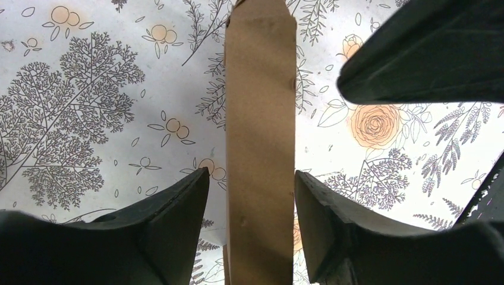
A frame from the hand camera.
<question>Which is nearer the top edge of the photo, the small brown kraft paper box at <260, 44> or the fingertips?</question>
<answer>the small brown kraft paper box at <260, 44></answer>
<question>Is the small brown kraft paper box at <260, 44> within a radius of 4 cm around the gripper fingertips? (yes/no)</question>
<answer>no</answer>
